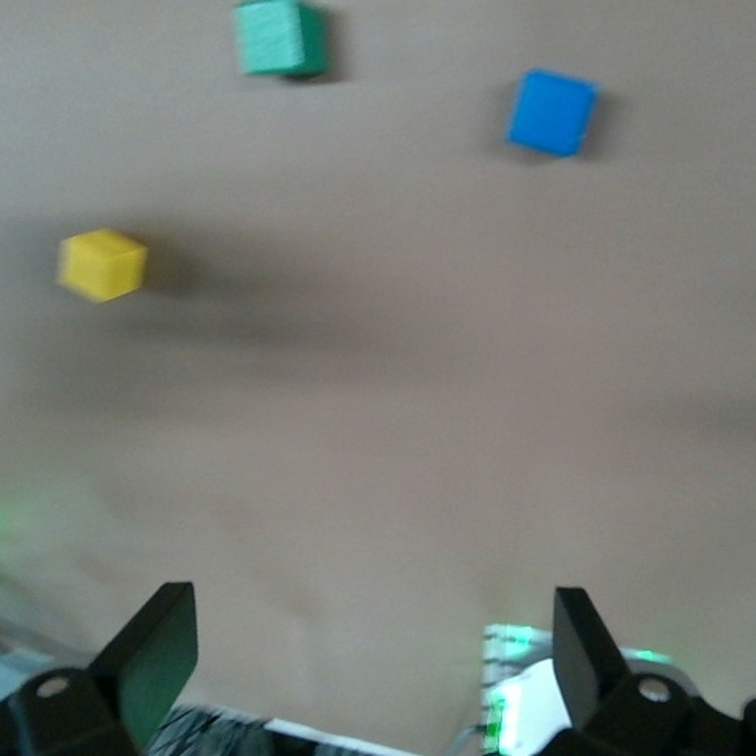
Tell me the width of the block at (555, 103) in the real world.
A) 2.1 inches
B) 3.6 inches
A

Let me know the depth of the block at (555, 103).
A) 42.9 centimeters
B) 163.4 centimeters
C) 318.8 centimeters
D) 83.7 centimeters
A

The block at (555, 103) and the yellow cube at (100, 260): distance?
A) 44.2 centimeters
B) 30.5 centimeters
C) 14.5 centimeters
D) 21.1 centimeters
A

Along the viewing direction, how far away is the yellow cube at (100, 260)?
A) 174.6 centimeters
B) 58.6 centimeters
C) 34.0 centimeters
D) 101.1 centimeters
B

